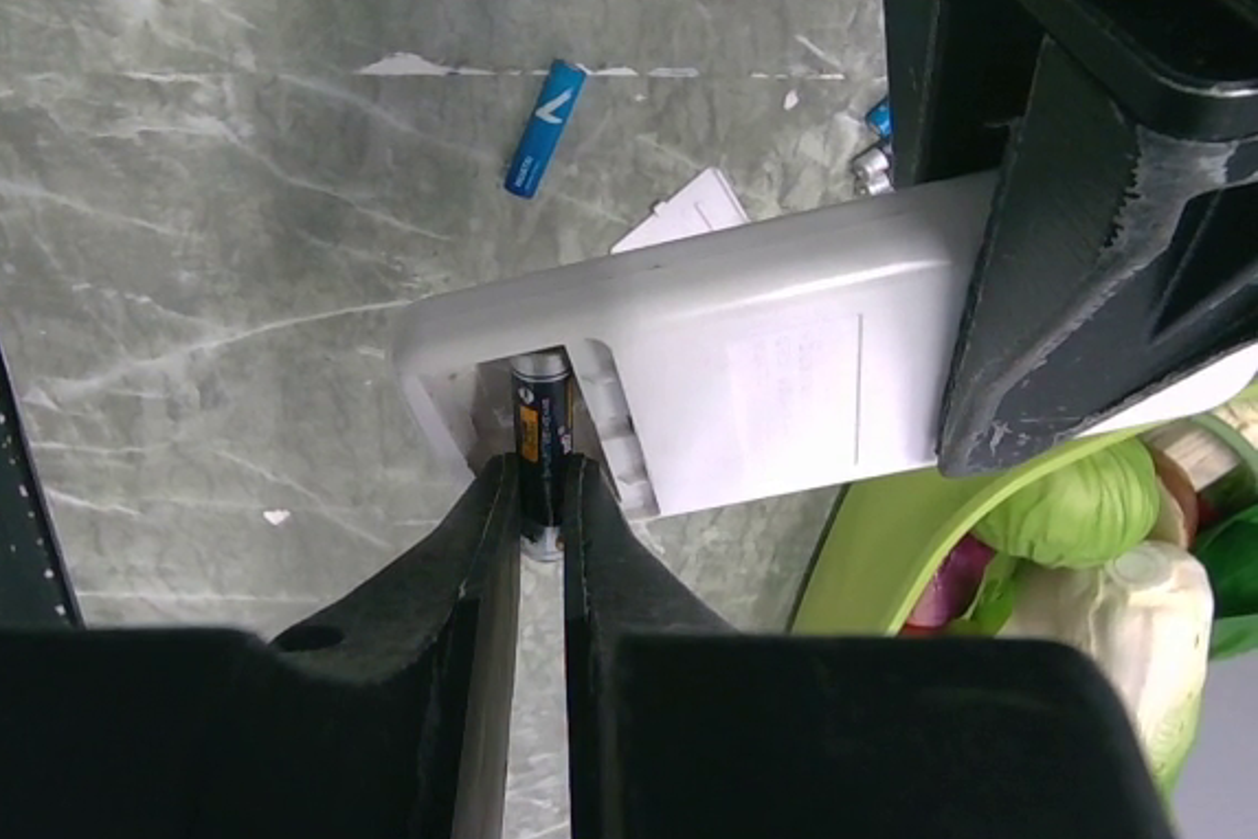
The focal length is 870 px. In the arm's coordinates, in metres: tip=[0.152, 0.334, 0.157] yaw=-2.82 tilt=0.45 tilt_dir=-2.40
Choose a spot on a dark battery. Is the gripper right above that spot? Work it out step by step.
Dark battery: at (543, 383)
Spot straight below the gripper: (360, 138)
Offset right in the image ≈ -0.002 m
Offset up in the image ≈ 0.027 m, ignoring height (the point only appears below the landing spot because of the viewpoint)
Image right, in the arm's axes = (cos(yaw), sin(yaw)) = (cos(-2.82), sin(-2.82)) = (-0.949, -0.316)
Image up, in the arm's axes = (-sin(yaw), cos(yaw)) = (0.316, -0.949)
Move = offset right · image right + offset up · image up = -0.002 · (-0.949, -0.316) + 0.027 · (0.316, -0.949) = (0.010, -0.025) m
Target = tip + move = (0.152, 0.334) + (0.010, -0.025) = (0.162, 0.309) m
Distance to move = √(0.010² + (-0.025)²) = 0.027 m
Lined up (within 0.02 m)? 0.027 ≥ 0.02, so no
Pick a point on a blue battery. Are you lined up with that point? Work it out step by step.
Blue battery: at (558, 97)
Spot straight below the gripper: (360, 138)
Offset right in the image ≈ 0.059 m
Offset up in the image ≈ 0.006 m
Image right, in the arm's axes = (cos(yaw), sin(yaw)) = (cos(-2.82), sin(-2.82)) = (-0.949, -0.316)
Image up, in the arm's axes = (-sin(yaw), cos(yaw)) = (0.316, -0.949)
Move = offset right · image right + offset up · image up = 0.059 · (-0.949, -0.316) + 0.006 · (0.316, -0.949) = (-0.054, -0.024) m
Target = tip + move = (0.152, 0.334) + (-0.054, -0.024) = (0.098, 0.310) m
Distance to move = √((-0.054)² + (-0.024)²) = 0.059 m
Lined up (within 0.02 m)? 0.059 ≥ 0.02, so no
